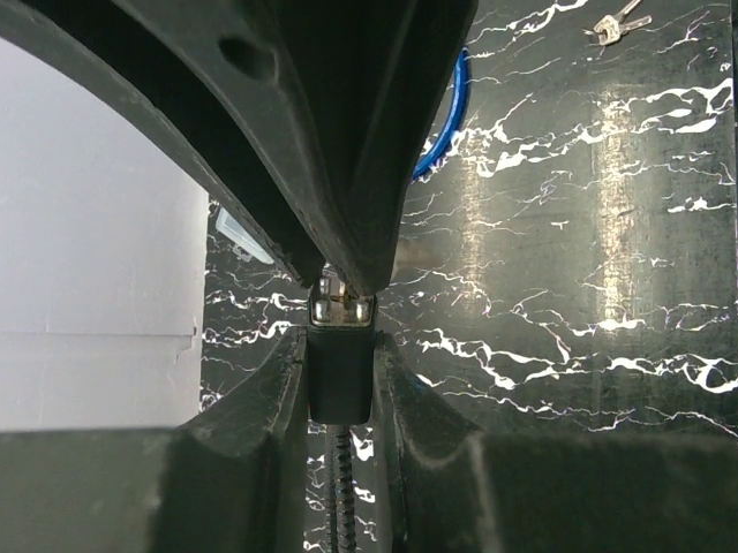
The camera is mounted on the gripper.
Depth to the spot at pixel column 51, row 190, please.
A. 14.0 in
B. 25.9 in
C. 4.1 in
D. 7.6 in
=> B.
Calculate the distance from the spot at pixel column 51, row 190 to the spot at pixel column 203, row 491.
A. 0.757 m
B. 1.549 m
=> A.
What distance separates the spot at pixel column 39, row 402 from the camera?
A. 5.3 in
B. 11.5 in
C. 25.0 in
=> C.
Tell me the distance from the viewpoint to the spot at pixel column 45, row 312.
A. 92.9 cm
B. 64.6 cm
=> B.
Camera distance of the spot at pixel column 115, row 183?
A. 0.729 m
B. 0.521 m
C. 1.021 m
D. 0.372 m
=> A.
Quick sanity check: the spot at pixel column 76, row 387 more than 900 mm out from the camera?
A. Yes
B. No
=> B.
